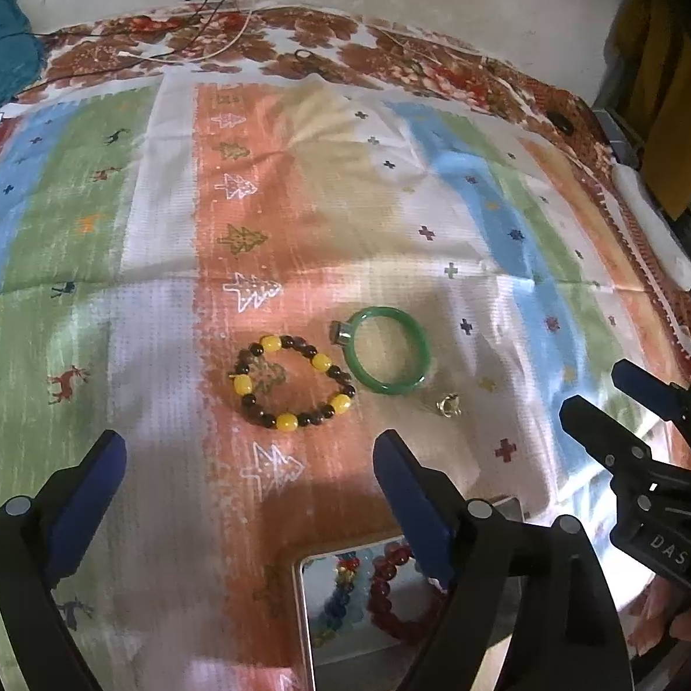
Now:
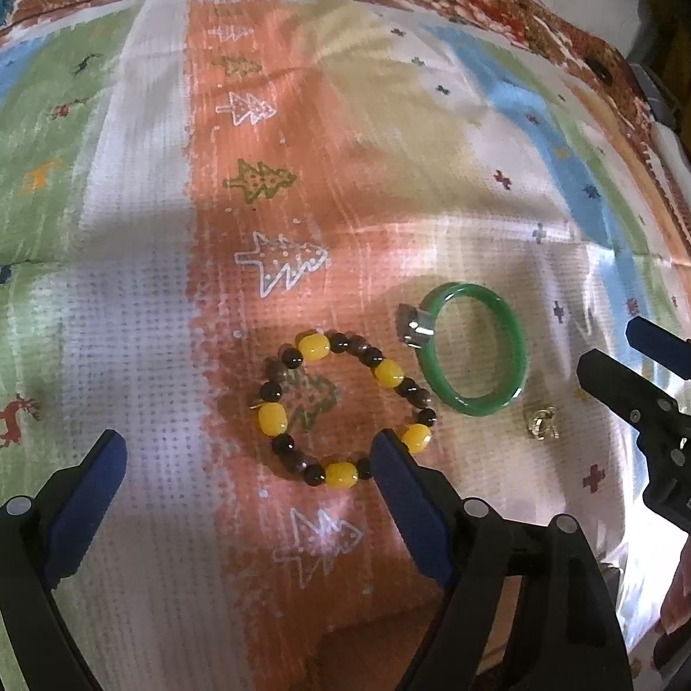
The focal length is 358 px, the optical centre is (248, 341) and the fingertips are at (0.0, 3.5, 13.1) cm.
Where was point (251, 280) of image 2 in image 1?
[232, 301]
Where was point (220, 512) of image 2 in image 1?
[206, 439]
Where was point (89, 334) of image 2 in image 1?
[127, 329]
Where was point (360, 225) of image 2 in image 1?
[305, 268]
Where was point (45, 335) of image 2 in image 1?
[97, 328]
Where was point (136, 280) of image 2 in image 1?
[161, 296]
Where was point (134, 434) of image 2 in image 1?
[154, 390]
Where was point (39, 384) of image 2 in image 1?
[90, 359]
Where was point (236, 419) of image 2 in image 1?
[220, 384]
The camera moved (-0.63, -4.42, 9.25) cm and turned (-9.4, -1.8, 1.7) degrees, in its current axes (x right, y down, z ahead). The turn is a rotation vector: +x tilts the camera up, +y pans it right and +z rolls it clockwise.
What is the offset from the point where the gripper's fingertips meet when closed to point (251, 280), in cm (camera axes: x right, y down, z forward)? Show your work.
Same point in image 1: (232, 301)
Lens distortion: small
With the camera's turn undone = (232, 301) rotated by (9.4, 1.8, -1.7) degrees = (241, 240)
Parallax in y = 240 − 280 = -40 px
Pixels from centre = 240 − 341 = -101 px
Depth = (focal length × move down − pixels from centre × move ahead) / parallax = (358 × (-4.42) − (-101) × 9.25) / (-40) = (-1582.36 − (-934.25)) / (-40) = -648.11 / (-40) = 16.2 cm
Right of the camera = (x − centre x) × depth / focal length = (251 − 248) × 16.2 / 358 = 0.1 cm
Down from the camera = (y − centre y) × depth / focal length = (280 − 341) × 16.2 / 358 = -2.8 cm
Offset = (right, down, depth) − fingertips = (0.1, -2.8, 16.2) − (0.0, 3.5, 13.1) = (0.1, -6.3, 3.1) cm
Would closing now pinch that exact spot? no
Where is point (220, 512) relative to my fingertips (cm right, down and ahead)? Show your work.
Same point in image 1: (206, 439)
Lens distortion: large, but it has little effect on this depth
With the camera's turn undone = (206, 439) rotated by (9.4, 1.8, -1.7) degrees = (220, 379)
Parallax in y = 379 − 512 = -133 px
Pixels from centre = 379 − 341 = 38 px
Depth = (focal length × move down − pixels from centre × move ahead) / parallax = (358 × (-4.42) − 38 × 9.25) / (-133) = (-1582.36 − 351.5) / (-133) = -1933.86 / (-133) = 14.5 cm
Right of the camera ≈ -1.3 cm
Down from the camera ≈ 7.5 cm
Offset = (right, down, depth) − fingertips = (-1.3, 7.5, 14.5) − (0.0, 3.5, 13.1) = (-1.3, 4.0, 1.4) cm
Would closing now pinch that exact spot? no
